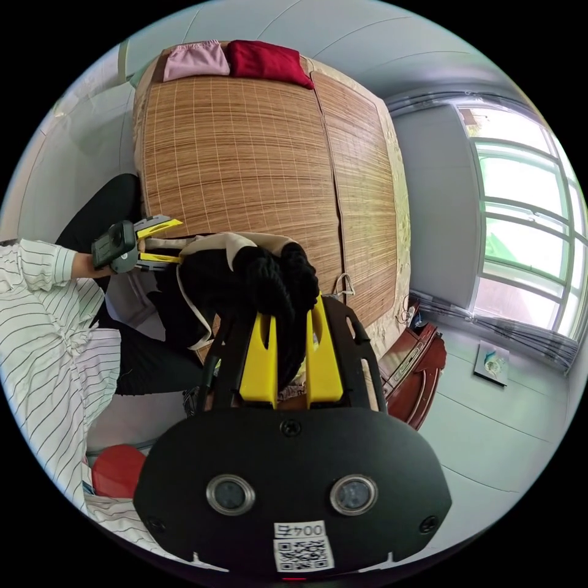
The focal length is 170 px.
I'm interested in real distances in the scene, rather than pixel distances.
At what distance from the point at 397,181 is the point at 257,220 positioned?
139.0 centimetres

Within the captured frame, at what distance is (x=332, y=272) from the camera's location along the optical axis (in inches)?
38.05

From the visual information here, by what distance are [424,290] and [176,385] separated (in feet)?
10.241

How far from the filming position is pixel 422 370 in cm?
145.9

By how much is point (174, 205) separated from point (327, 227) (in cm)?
71.7

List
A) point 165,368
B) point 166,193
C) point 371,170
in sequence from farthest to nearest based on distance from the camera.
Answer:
1. point 371,170
2. point 165,368
3. point 166,193

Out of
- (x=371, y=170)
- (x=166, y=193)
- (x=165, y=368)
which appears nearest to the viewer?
(x=166, y=193)

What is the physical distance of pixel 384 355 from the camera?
1609 mm

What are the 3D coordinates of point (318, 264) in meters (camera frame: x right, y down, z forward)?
(0.129, -0.176, 0.881)

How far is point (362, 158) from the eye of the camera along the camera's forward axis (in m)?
0.862

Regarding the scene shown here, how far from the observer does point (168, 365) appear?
22.45 inches

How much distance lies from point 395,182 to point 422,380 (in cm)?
194.3

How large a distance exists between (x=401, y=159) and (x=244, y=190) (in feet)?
5.300

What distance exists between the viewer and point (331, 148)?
2.354ft

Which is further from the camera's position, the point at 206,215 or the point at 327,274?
the point at 327,274

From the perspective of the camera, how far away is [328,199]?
80.9 centimetres

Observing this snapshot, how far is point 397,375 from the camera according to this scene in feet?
4.612

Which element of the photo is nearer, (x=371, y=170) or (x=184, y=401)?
(x=371, y=170)

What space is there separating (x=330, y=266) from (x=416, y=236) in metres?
2.030

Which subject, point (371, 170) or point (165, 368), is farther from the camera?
point (371, 170)

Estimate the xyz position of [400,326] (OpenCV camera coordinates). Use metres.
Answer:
(1.267, 0.344, 1.781)

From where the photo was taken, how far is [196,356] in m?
0.667

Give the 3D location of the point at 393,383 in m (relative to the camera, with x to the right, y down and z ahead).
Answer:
(0.941, 0.814, 1.335)
